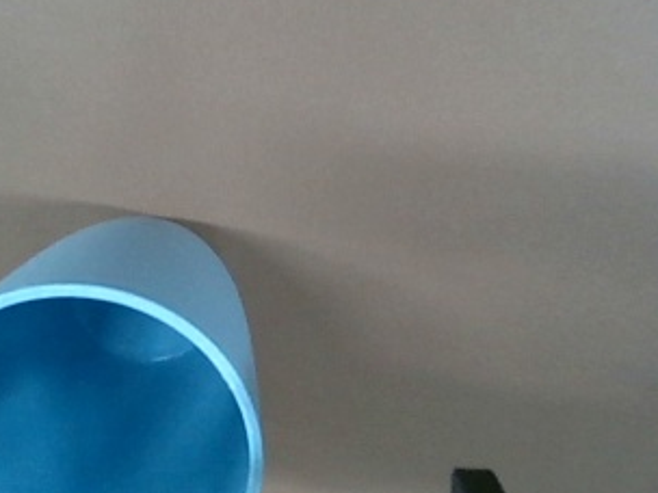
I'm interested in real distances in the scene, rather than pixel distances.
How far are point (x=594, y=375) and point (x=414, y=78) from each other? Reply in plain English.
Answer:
I'd say 4.6 in.
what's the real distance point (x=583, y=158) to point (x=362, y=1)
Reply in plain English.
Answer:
About 3.4 in.
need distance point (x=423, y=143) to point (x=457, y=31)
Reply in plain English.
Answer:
Straight line: 1.4 in.
